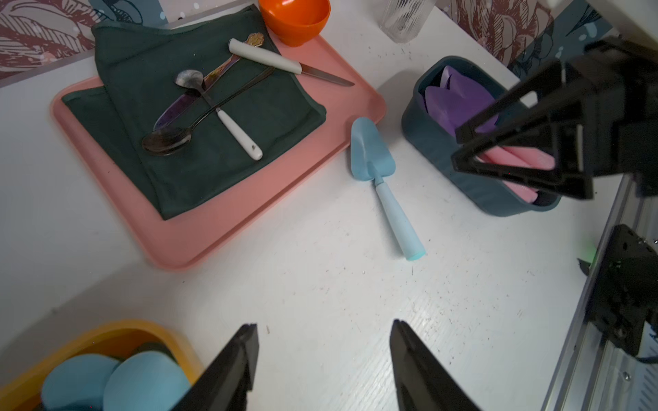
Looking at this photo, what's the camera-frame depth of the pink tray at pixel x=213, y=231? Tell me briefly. The pink tray at pixel x=213, y=231 sits about 0.267 m away.
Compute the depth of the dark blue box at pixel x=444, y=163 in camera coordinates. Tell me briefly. The depth is 0.348 m.
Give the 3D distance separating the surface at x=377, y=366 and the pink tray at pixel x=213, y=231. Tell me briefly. It comes to 0.232 m.
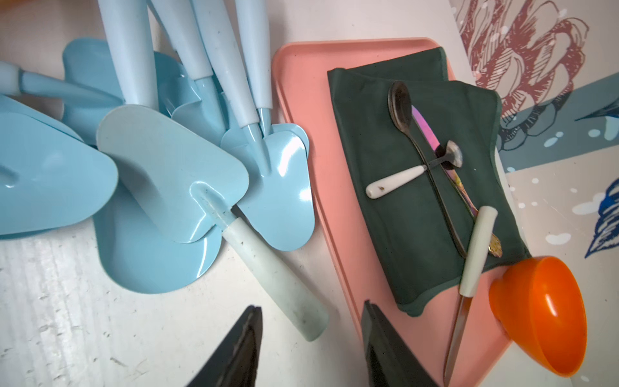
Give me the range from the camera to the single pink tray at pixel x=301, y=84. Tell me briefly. Looks like 0.222 m.
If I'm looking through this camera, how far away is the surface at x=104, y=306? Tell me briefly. 0.141 m or so.
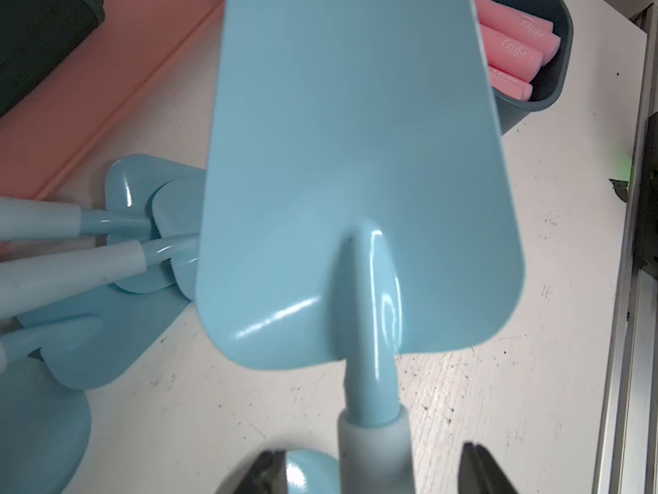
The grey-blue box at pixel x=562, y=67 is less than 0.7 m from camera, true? Yes
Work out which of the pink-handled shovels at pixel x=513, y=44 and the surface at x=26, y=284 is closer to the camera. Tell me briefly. Closer: the surface at x=26, y=284
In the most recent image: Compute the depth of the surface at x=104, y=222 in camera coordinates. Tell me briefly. Maybe 0.232 m.
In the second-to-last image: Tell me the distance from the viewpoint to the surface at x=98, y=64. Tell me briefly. The surface at x=98, y=64 sits about 0.149 m away.
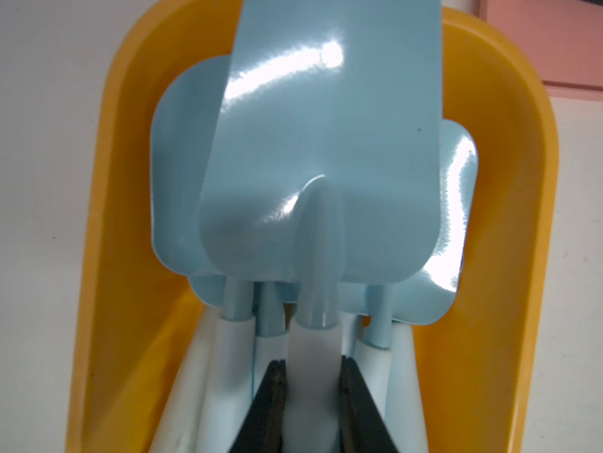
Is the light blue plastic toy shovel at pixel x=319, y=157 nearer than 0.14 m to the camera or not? Yes
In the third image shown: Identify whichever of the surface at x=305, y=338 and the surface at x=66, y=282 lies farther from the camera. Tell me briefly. The surface at x=66, y=282.
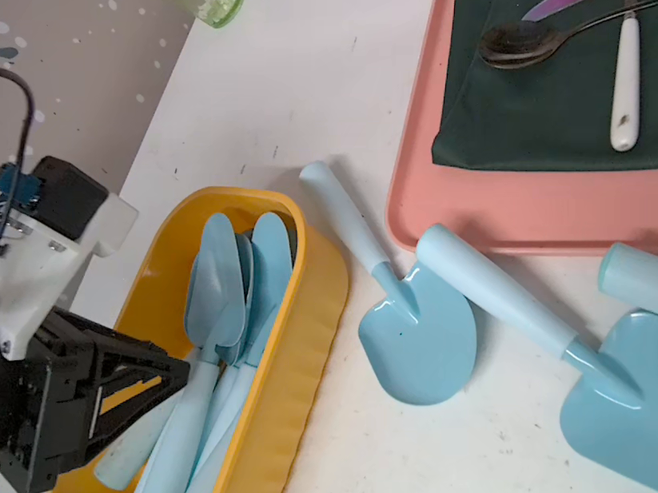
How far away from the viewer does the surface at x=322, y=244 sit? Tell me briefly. About 0.356 m from the camera.
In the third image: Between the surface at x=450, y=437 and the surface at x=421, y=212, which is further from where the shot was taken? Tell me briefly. The farther one is the surface at x=450, y=437.
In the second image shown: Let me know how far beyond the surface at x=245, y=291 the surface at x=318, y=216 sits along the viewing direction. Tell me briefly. 0.034 m more distance.
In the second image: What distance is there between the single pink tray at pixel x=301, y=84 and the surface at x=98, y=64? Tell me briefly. 0.156 m or so.
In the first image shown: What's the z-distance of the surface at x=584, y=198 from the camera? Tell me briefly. That's 0.139 m.
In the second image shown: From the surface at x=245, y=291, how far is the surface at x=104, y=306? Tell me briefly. I'd say 0.089 m.
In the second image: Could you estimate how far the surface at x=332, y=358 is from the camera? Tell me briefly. That's 0.193 m.
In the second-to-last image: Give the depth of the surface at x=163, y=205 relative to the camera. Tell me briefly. The camera is 0.102 m from the surface at x=163, y=205.
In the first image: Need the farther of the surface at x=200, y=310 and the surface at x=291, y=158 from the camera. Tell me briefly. the surface at x=291, y=158
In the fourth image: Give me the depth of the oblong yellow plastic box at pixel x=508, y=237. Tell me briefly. Depth: 0.103 m.
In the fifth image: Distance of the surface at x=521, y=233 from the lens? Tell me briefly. About 0.311 m.
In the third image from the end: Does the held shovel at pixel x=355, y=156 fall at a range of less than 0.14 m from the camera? Yes
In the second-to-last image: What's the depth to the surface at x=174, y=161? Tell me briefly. Estimated at 0.098 m.
